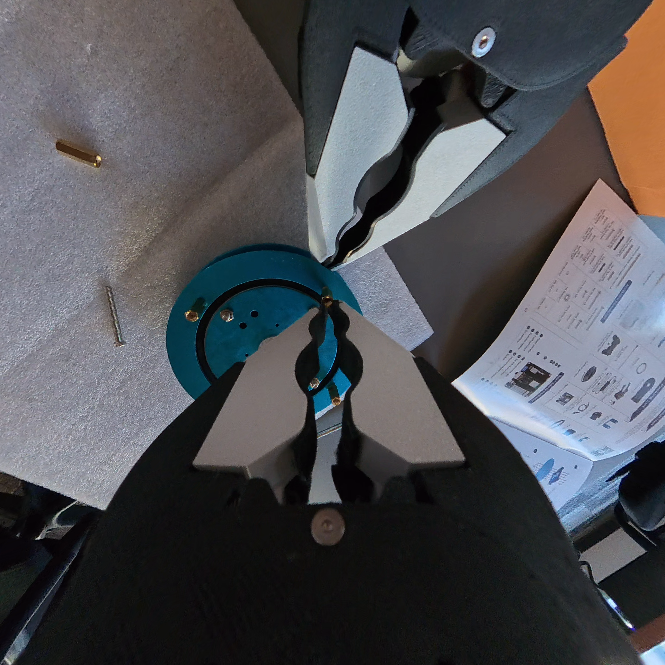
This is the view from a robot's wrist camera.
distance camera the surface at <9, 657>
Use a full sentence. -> The camera's distance to the surface at <9, 657> comes out to 48.4 centimeters.
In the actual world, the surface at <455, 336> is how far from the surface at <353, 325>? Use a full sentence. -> distance from the surface at <455, 336> to the surface at <353, 325> is roughly 15.5 centimeters
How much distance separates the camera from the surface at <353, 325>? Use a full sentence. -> Relative to the camera, the surface at <353, 325> sits at a depth of 11.5 centimeters.
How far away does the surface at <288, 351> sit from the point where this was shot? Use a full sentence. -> The camera sees the surface at <288, 351> at a depth of 10.1 centimeters.
